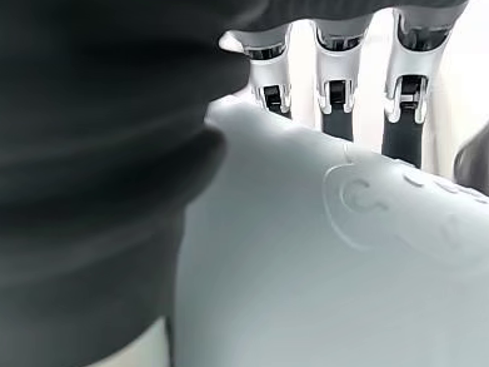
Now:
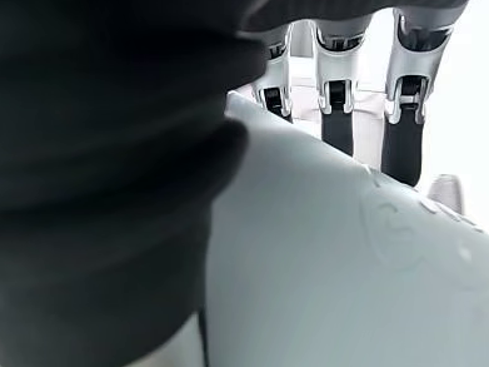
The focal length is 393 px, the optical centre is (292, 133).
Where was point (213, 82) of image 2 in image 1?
on the gripper
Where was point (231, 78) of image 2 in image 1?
on the gripper
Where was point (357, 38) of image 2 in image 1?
on the gripper
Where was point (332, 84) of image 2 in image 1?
on the gripper
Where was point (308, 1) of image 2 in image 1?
on the gripper
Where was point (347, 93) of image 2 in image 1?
on the gripper
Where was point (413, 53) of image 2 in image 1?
on the gripper
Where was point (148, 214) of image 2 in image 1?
on the gripper
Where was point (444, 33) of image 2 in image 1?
on the gripper
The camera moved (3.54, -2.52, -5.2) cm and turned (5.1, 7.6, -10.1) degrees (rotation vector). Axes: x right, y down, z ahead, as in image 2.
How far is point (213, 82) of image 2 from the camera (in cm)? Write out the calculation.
Match in image 1: it moves with the camera, so can't triangulate
Depth by eye ≈ 6.2 cm
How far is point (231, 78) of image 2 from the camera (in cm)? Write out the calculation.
Match in image 1: it moves with the camera, so can't triangulate
Depth by eye ≈ 6.6 cm
